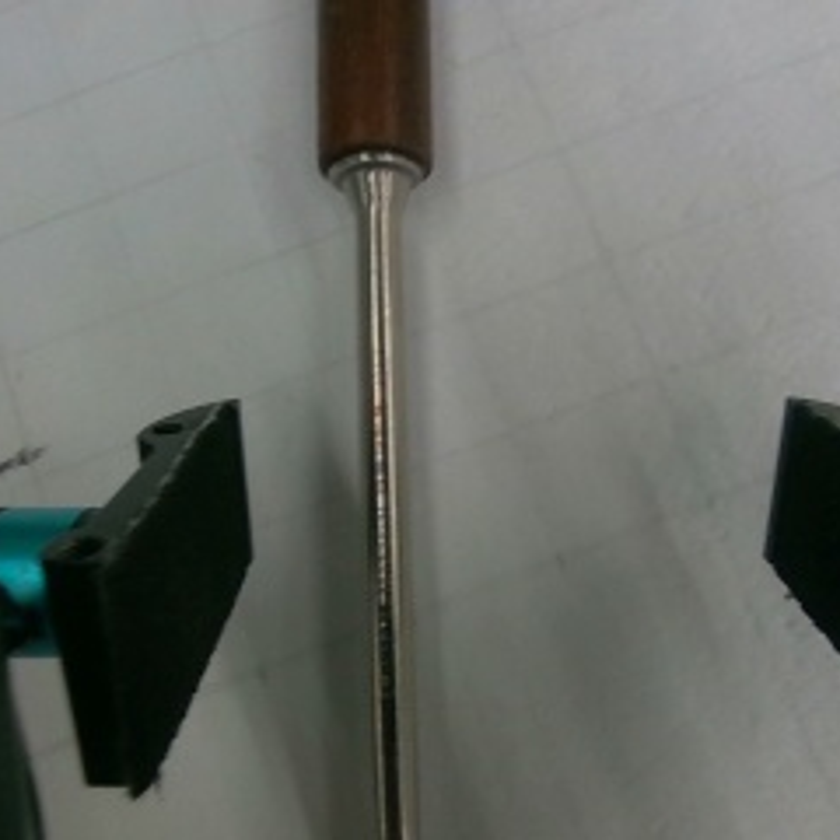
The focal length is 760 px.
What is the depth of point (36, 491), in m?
0.119
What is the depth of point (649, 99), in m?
0.121
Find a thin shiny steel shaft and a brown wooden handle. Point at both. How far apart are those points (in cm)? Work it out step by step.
Thin shiny steel shaft: pixel (376, 180), depth ~ 11.3 cm
Brown wooden handle: pixel (386, 131), depth ~ 10.9 cm
Offset in the image plane ~ 0.6 cm
Depth offset = 11.3 - 10.9 = 0.4 cm
Total distance = sqrt(offset in the image plane**2 + depth offset**2) = sqrt(0.6**2 + 0.4**2) = 0.7 cm
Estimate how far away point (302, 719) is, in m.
0.112
